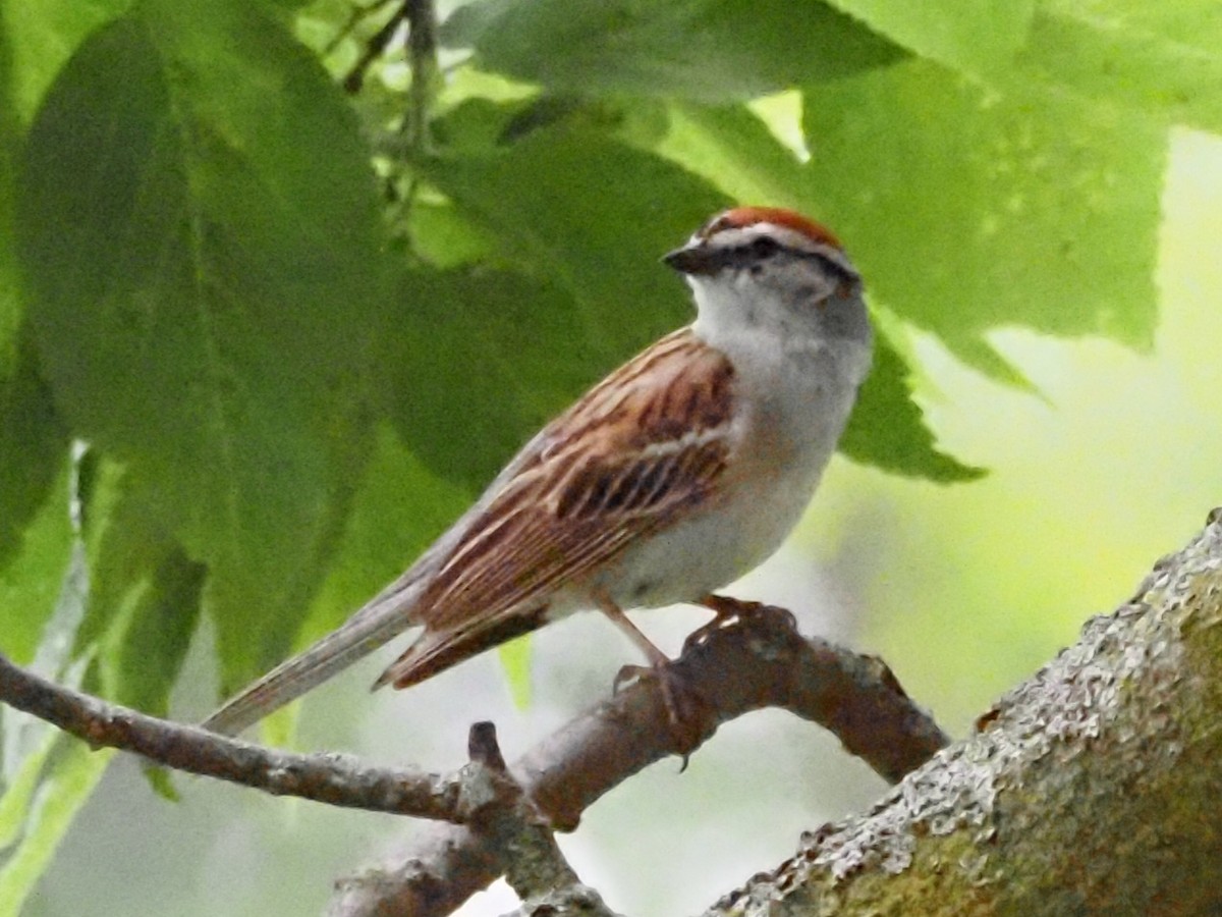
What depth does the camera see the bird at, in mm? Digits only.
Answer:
401
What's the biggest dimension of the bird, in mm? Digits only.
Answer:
123
